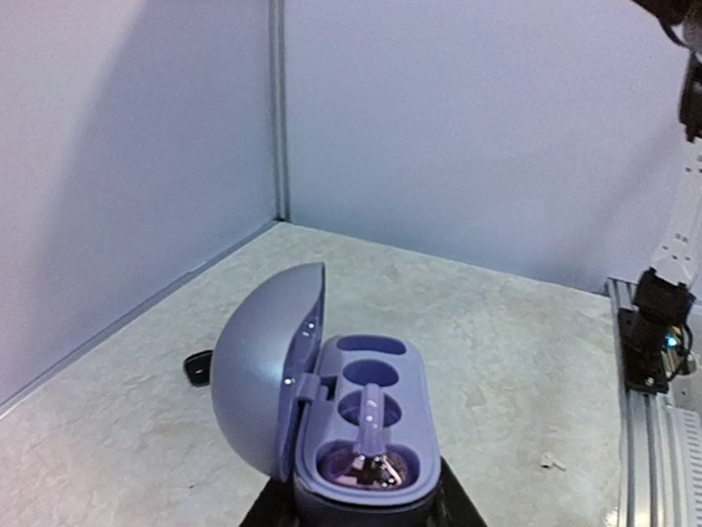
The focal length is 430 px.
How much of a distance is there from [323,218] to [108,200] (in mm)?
506

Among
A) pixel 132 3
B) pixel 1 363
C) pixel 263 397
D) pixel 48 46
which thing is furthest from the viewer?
pixel 132 3

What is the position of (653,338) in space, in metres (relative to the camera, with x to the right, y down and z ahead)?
(0.437, 0.111, 0.502)

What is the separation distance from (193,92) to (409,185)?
454 mm

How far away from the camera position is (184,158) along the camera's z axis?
0.70 meters

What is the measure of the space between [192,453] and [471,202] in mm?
648

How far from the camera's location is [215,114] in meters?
0.74

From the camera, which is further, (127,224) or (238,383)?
(127,224)

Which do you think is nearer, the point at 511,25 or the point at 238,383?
the point at 238,383

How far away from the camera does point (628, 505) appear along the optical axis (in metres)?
0.33

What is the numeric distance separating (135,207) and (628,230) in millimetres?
859

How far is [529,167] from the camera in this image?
71.4 centimetres

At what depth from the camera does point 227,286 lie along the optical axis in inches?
28.03

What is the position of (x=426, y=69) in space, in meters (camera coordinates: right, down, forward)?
(0.137, -0.357, 0.722)

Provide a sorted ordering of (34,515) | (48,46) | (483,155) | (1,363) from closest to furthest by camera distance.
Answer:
(34,515) < (48,46) < (1,363) < (483,155)

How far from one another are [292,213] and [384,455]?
37.89 inches

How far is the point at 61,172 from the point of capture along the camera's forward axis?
0.48 meters

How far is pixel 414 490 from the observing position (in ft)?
0.22

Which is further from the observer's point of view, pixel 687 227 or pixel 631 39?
pixel 631 39

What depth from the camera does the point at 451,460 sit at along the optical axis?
412mm

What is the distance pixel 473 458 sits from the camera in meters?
0.41

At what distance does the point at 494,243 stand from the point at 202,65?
0.65 meters

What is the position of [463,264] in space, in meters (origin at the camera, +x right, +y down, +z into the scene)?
(0.212, 0.003, 0.784)
